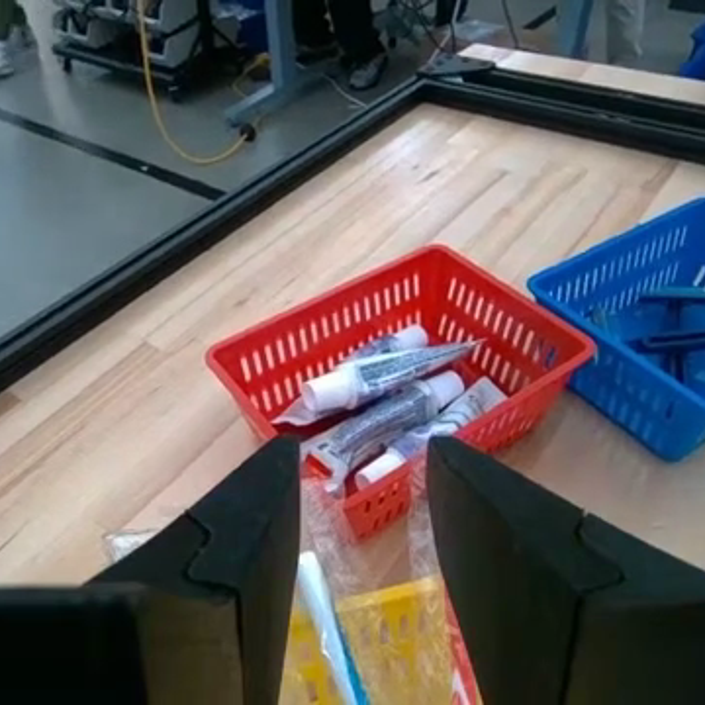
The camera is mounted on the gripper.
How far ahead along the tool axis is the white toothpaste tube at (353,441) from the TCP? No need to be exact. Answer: 0.17 m.
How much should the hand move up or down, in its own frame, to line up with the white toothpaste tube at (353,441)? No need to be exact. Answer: Down by 0.08 m.
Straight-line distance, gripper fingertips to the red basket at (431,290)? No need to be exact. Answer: 0.26 m.
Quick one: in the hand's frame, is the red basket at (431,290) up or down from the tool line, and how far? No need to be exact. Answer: Down by 0.03 m.
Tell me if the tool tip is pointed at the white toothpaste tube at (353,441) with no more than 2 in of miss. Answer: No.
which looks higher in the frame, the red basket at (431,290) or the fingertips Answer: The red basket at (431,290).
